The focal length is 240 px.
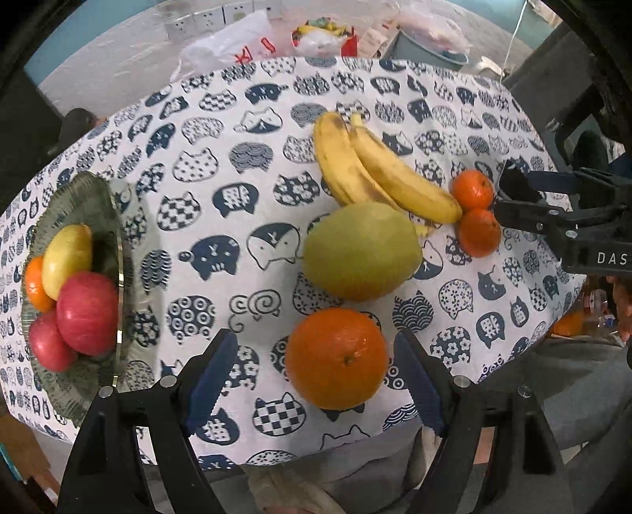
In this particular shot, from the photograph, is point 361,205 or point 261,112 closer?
point 361,205

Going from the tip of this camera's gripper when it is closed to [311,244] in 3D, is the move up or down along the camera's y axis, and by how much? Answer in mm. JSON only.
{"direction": "up", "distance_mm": 49}

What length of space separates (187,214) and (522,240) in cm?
37.9

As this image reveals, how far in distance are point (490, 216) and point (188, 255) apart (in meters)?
0.266

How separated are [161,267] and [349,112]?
246 millimetres

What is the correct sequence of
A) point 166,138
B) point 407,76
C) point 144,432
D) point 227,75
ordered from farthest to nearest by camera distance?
point 407,76 > point 227,75 > point 166,138 > point 144,432

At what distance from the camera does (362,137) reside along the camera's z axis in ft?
0.651

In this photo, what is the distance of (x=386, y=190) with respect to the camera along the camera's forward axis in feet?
0.663

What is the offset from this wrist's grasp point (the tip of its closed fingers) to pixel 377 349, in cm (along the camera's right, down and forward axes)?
(3.7, 1.4, 0.3)

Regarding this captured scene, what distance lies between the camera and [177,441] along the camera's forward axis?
4.6cm

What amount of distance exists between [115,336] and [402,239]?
233 millimetres

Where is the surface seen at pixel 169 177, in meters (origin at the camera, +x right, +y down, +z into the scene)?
(-0.129, -0.080, 0.178)

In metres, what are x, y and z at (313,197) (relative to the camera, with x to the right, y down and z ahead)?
(-0.001, -0.061, 0.208)

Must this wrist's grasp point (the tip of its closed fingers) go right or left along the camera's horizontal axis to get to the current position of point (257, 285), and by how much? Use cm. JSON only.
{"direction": "left", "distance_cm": 4.3}

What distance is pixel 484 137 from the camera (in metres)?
0.256

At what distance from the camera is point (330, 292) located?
0.528ft

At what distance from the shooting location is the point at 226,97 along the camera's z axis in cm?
20.7

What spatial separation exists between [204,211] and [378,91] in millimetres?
244

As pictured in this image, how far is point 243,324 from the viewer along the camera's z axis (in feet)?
0.565

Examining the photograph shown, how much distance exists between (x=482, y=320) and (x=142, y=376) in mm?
318

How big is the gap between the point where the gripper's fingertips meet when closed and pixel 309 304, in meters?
0.058

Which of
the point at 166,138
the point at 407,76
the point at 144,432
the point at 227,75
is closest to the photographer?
the point at 144,432

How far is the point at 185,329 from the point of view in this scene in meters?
0.159

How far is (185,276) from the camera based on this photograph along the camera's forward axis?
0.167 m

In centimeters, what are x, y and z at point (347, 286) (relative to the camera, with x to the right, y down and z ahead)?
(2.0, 1.2, 15.1)

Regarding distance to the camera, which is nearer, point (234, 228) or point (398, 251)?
point (398, 251)
